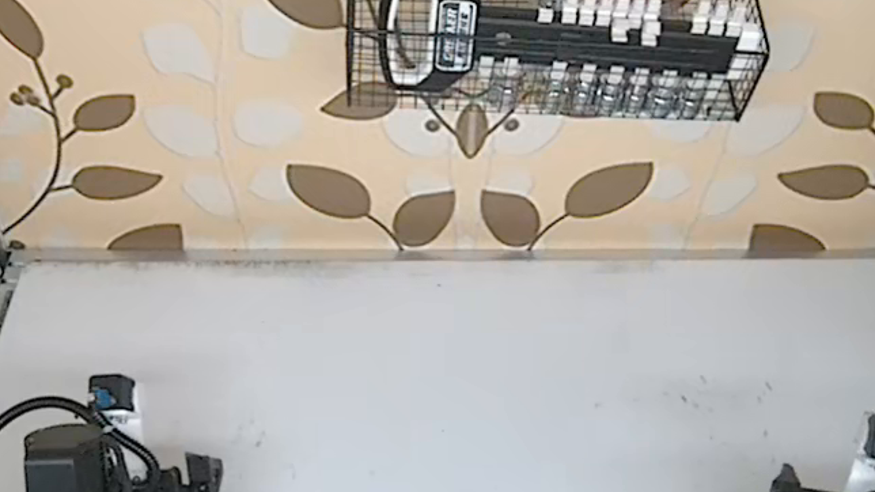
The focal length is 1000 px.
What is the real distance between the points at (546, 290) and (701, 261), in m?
0.196
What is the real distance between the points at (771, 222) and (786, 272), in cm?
6.5
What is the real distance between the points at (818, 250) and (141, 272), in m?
0.843
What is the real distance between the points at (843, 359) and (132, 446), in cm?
79.7
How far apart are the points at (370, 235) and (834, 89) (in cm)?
55.1
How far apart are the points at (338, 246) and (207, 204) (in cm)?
17.0
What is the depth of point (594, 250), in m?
1.247
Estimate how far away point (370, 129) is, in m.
1.118
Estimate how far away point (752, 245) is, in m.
1.247
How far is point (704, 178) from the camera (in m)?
1.176
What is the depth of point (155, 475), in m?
0.830
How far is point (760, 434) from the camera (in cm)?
106.3
